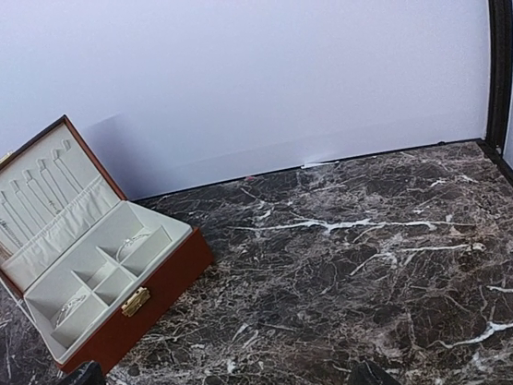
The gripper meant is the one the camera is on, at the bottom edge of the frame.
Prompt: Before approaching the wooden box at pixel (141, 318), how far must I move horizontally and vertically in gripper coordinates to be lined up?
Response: 98 millimetres to the left, 162 millimetres down

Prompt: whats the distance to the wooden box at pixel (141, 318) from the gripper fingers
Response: 276 millimetres

